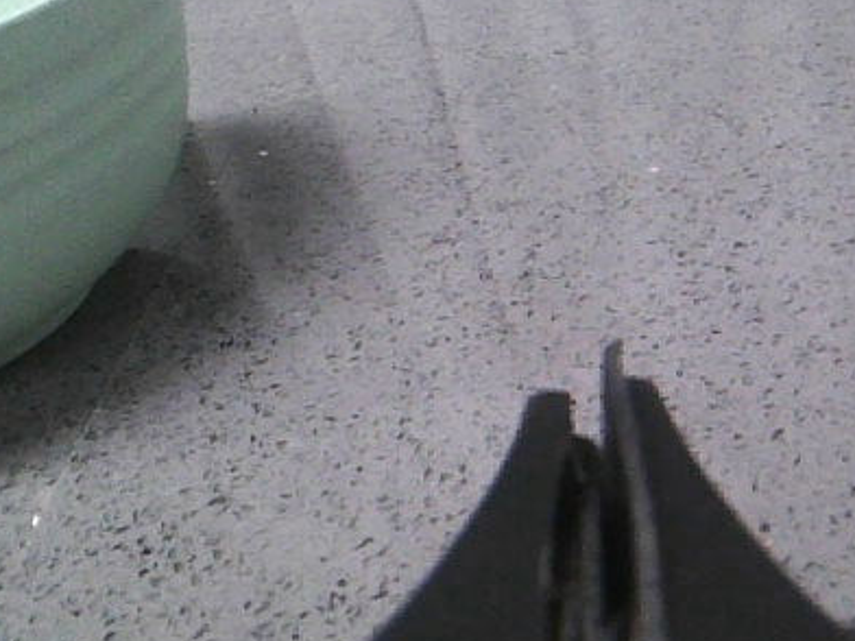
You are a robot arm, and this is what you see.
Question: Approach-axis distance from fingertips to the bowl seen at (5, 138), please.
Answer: 12 cm

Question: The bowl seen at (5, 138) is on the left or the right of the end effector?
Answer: left

